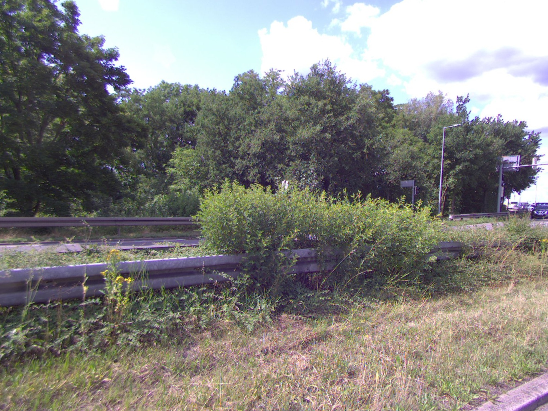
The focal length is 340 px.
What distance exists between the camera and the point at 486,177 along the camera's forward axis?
40.0 m

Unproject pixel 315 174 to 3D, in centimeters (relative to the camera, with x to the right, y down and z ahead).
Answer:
(264, -189, 2115)

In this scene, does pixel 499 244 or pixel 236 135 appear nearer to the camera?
pixel 499 244

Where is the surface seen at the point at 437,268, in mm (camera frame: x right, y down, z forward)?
(2584, 953, 5271)

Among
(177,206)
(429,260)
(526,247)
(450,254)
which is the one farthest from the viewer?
(177,206)

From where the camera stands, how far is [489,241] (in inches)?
261

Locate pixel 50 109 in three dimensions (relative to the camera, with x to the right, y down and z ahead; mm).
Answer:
(-8375, -3474, 12844)

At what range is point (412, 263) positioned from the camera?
501 centimetres

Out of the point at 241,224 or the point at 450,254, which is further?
the point at 450,254

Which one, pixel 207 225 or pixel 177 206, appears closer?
pixel 207 225

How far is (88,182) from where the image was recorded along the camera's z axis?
1605cm

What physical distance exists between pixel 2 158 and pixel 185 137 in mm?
26208

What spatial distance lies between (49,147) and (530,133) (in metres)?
58.4

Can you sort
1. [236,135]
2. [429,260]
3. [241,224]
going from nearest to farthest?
1. [241,224]
2. [429,260]
3. [236,135]

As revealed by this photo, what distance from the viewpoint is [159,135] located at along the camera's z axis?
1725 inches

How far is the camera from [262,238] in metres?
3.74

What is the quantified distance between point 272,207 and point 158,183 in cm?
3148

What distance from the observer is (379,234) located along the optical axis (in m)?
4.46

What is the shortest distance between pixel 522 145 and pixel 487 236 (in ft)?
146

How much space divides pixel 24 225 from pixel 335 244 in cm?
1394

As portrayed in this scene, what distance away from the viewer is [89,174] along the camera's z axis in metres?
15.5

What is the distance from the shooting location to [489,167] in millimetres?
40608

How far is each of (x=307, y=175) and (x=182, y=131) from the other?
80.5ft
